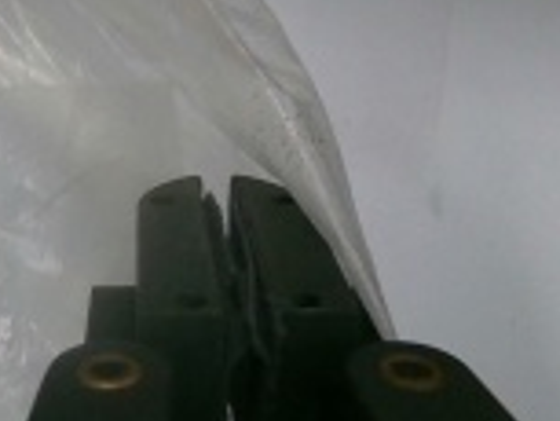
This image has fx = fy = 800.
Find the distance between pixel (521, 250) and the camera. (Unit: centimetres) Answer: Its depth is about 15.2 cm.
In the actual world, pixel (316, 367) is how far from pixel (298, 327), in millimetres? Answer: Best guess: 4 mm.
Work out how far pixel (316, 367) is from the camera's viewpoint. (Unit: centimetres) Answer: Close to 7.9 cm.
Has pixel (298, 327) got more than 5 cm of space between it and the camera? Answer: Yes.
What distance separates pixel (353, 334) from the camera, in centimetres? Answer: Depth: 8.0 cm.
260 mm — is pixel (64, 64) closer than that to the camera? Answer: Yes.
